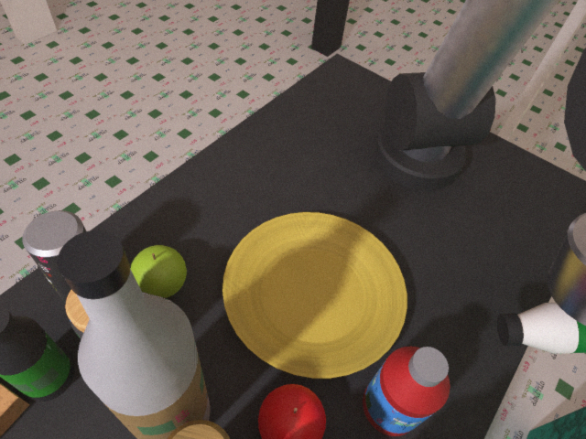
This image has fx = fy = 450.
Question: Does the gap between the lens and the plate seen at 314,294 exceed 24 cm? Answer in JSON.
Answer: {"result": true}

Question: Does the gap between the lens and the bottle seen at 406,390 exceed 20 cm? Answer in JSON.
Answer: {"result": true}

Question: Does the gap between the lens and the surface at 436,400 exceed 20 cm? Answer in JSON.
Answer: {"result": true}

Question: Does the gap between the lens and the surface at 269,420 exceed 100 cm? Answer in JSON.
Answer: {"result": false}

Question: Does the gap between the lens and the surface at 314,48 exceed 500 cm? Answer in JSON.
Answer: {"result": false}

